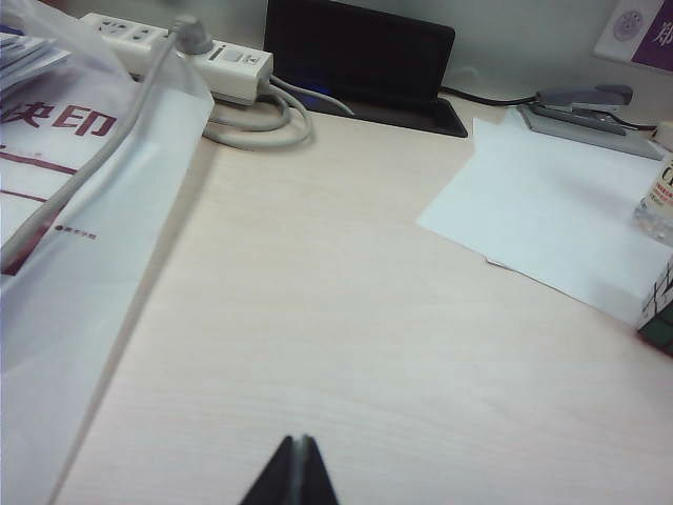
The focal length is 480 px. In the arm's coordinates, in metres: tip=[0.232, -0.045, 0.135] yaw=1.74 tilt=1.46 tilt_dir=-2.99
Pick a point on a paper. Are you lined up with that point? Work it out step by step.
Paper: at (543, 204)
Going straight down, the gripper lands: below the image
Error right in the image ≈ 0.218 m
Error up in the image ≈ 0.350 m
Image right, in the arm's axes = (cos(yaw), sin(yaw)) = (cos(1.74), sin(1.74)) = (-0.168, 0.986)
Image up, in the arm's axes = (-sin(yaw), cos(yaw)) = (-0.986, -0.168)
Move = error right × image right + error up × image up = 0.218 × (-0.168, 0.986) + 0.350 × (-0.986, -0.168) = (-0.382, 0.156) m
Target = tip + move = (0.232, -0.045) + (-0.382, 0.156) = (-0.150, 0.111) m
Length of the move = √((-0.382)² + 0.156²) = 0.413 m
Lined up (within 0.02 m)? 0.413 ≥ 0.02, so no
